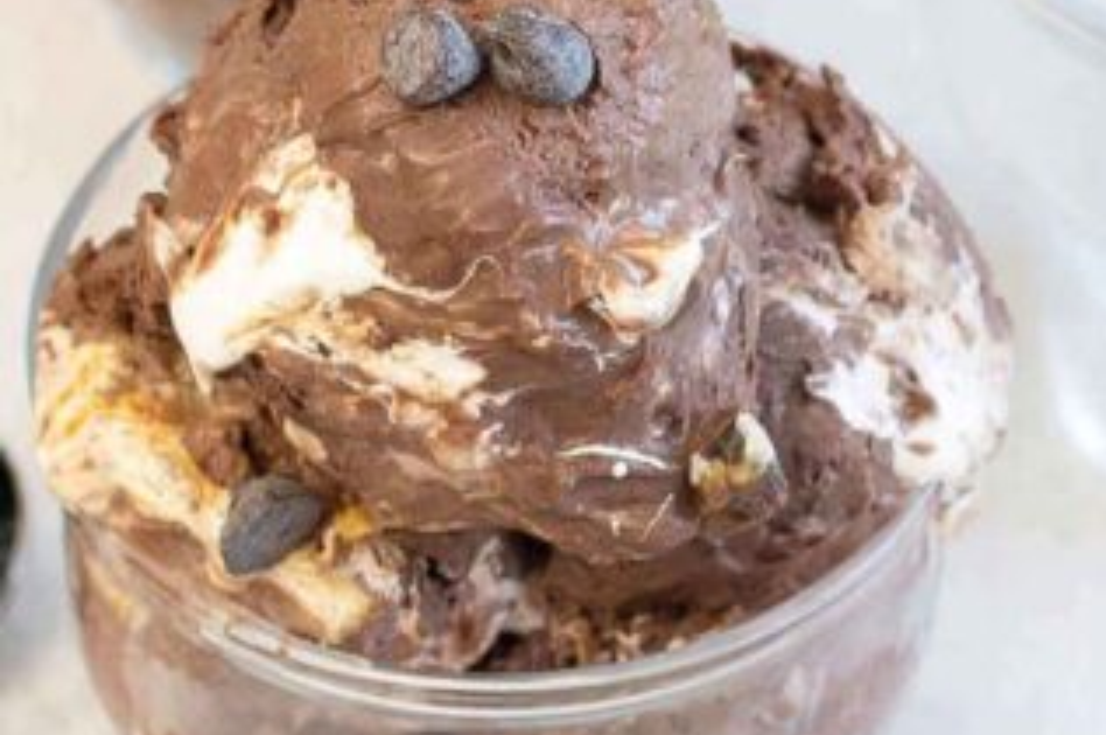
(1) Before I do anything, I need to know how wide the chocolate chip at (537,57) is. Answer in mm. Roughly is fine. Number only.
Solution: 11
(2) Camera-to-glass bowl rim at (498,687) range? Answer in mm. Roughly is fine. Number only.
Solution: 414
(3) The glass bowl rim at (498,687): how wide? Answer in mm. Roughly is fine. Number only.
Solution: 72
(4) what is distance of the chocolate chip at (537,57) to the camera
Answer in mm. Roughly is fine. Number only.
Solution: 386
